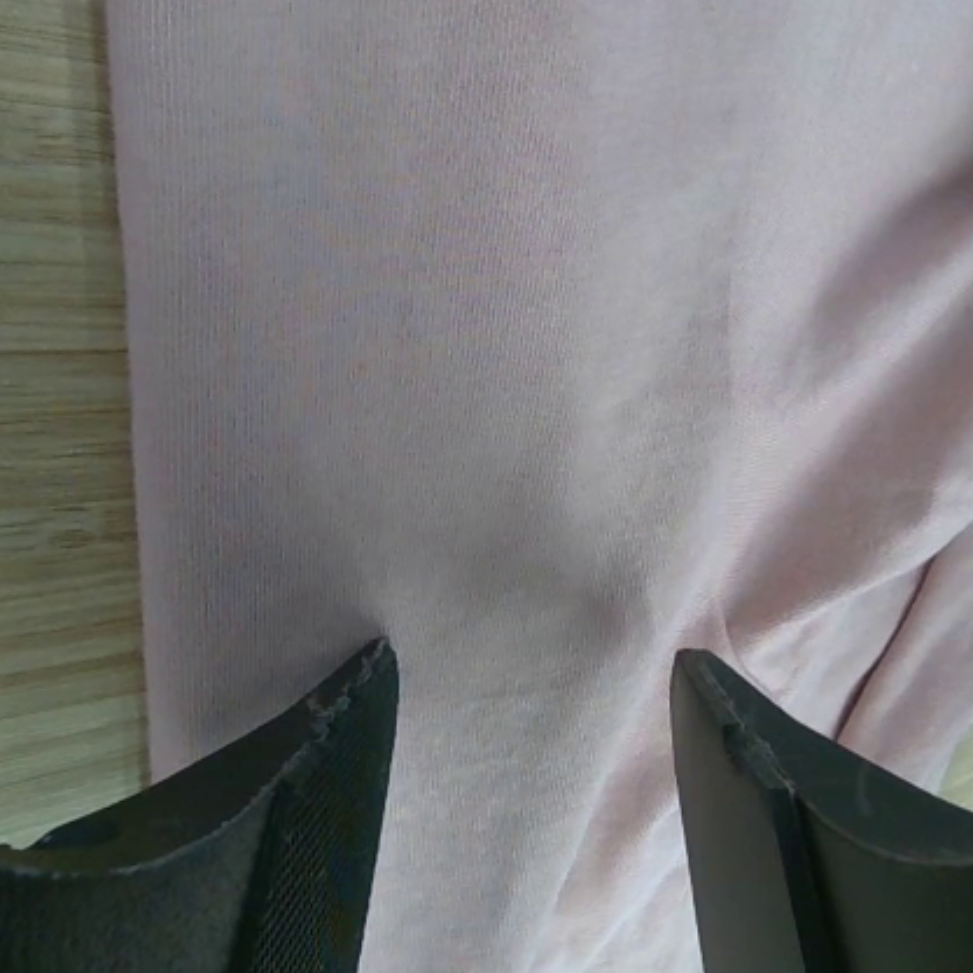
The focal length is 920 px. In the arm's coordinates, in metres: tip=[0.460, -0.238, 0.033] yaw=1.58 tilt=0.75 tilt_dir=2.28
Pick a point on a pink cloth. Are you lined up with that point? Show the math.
Pink cloth: at (591, 330)
Where the gripper would land if it went straight down: (503, 636)
Error right in the image ≈ 0.015 m
Error up in the image ≈ 0.051 m
Image right, in the arm's axes = (cos(yaw), sin(yaw)) = (cos(1.58), sin(1.58)) = (-0.009, 1.000)
Image up, in the arm's axes = (-sin(yaw), cos(yaw)) = (-1.000, -0.009)
Move = error right × image right + error up × image up = 0.015 × (-0.009, 1.000) + 0.051 × (-1.000, -0.009) = (-0.051, 0.015) m
New position = tip + move = (0.460, -0.238) + (-0.051, 0.015) = (0.409, -0.223) m
Length of the move = √((-0.051)² + 0.015²) = 0.053 m
Lined up (within 0.02 m)? 0.053 ≥ 0.02, so no
